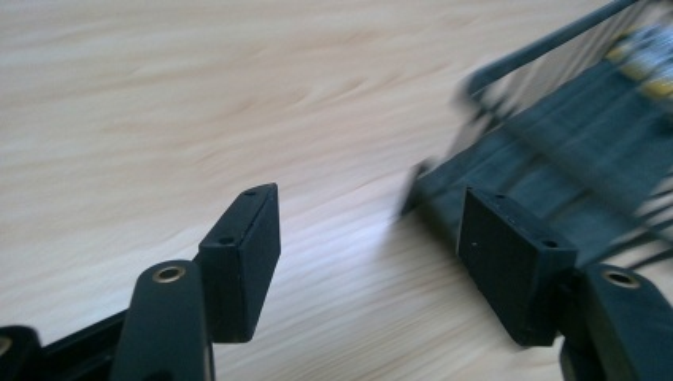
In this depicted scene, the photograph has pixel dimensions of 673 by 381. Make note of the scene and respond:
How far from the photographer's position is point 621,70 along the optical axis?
1.097 ft

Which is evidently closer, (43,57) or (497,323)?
(497,323)

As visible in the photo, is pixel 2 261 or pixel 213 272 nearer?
pixel 213 272

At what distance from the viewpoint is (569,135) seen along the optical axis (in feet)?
0.908

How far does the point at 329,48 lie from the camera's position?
311 millimetres

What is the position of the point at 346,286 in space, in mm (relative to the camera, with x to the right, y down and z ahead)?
(6, 53, 191)

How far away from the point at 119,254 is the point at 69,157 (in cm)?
8.1

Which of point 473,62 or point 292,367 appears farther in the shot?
point 473,62

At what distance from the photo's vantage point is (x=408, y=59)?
315 mm

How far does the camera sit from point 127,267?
0.595 ft

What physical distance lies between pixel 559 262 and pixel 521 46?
1.153 ft

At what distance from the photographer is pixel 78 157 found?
215mm

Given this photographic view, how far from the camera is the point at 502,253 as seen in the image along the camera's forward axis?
0.272 ft

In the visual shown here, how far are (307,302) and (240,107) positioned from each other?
0.153 metres

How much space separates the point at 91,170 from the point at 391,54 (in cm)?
25.3

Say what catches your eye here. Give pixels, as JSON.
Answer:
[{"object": "basket", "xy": [572, 150]}]

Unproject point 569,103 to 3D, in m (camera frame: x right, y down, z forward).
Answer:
(0.203, -0.076, 0.298)

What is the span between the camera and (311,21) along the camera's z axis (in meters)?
0.334
